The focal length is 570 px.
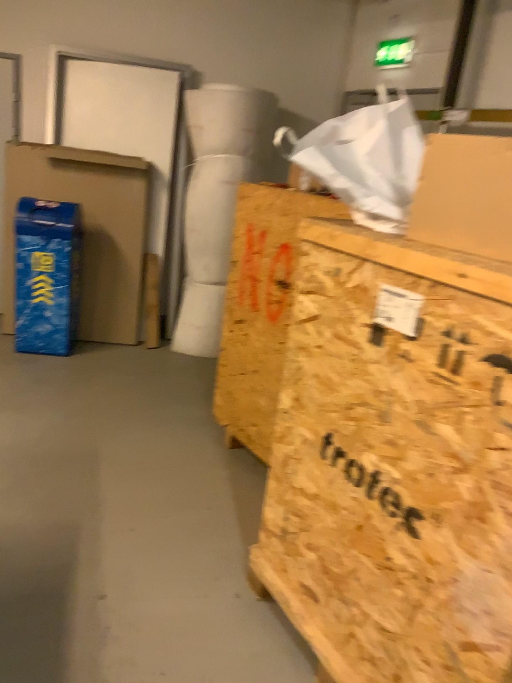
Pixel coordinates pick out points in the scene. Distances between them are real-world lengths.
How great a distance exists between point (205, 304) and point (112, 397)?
1.15 m

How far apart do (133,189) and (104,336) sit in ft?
3.82

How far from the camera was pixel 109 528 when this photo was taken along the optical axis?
7.70 feet

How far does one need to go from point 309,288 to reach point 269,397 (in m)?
1.10

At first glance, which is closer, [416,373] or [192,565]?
[416,373]

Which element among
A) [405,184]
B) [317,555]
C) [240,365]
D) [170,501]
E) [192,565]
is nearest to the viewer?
[405,184]

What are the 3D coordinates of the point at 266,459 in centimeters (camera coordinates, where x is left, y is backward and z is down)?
(-6, -278, 61)

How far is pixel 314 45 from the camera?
459 centimetres

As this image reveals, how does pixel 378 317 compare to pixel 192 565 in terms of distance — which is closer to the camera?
pixel 378 317

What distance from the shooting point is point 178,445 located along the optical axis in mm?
3109

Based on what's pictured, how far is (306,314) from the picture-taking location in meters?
1.74

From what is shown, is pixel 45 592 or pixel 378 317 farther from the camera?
pixel 45 592

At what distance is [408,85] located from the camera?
405 cm

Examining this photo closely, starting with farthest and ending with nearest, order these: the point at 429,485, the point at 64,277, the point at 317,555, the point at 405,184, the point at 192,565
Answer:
the point at 64,277
the point at 192,565
the point at 317,555
the point at 405,184
the point at 429,485

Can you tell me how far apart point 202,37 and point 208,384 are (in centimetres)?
270

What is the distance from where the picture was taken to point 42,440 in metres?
2.95

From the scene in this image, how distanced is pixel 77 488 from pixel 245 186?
5.39 ft

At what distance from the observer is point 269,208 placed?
8.65 feet

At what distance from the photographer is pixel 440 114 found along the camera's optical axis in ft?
12.3

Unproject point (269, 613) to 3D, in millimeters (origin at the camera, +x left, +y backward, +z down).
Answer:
(-50, -1999, 985)

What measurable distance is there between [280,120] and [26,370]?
2.80 meters

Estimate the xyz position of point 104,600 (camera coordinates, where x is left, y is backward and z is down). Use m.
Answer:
(0.53, -1.97, 0.93)

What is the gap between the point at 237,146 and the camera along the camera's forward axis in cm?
410
